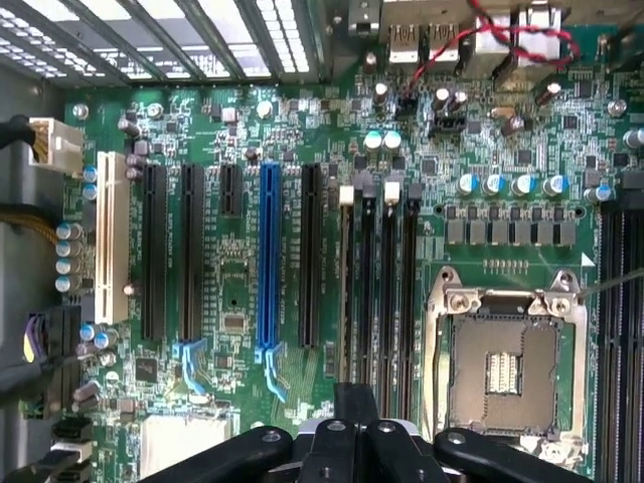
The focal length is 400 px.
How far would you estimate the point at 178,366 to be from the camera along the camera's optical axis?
0.208 m

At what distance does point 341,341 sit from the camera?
198mm

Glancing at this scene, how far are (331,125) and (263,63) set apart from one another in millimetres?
44

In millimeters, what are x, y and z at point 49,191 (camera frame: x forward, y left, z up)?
(209, 145, 29)

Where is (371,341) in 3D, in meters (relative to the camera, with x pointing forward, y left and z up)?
(0.197, -0.025, -0.048)

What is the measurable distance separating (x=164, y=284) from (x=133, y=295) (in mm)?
19

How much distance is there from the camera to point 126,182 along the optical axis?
0.202 metres

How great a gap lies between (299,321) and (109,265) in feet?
0.325

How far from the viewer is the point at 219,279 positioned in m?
0.207

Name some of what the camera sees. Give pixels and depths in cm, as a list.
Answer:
- empty silver processor socket (503, 362): 19.3 cm
- green motherboard (231, 302): 20.5 cm

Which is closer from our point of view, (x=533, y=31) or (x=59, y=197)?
(x=533, y=31)

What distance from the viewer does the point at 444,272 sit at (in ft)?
0.647

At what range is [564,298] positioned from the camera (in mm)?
185

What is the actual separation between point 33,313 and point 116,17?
0.139 m

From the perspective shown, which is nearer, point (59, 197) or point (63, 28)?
point (63, 28)

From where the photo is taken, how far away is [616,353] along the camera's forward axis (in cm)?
18.6

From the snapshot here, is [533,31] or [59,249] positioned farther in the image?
[59,249]

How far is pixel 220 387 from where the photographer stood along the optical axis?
20.7 cm
